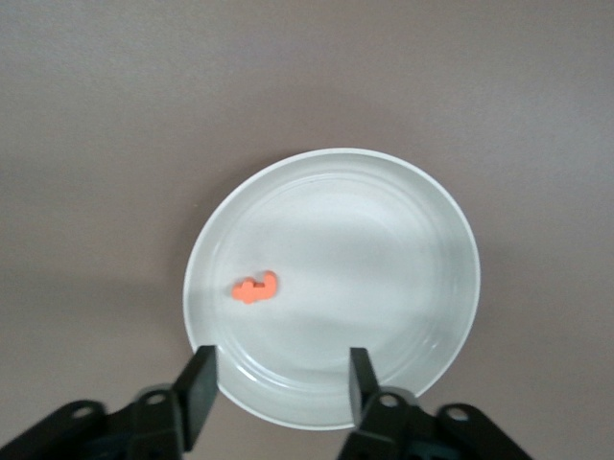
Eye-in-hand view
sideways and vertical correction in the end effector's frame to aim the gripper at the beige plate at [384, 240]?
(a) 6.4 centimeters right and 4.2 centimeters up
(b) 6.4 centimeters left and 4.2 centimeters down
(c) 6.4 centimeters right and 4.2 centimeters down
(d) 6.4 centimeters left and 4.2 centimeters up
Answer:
a
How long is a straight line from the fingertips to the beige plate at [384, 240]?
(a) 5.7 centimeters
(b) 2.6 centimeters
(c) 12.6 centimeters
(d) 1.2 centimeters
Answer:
c
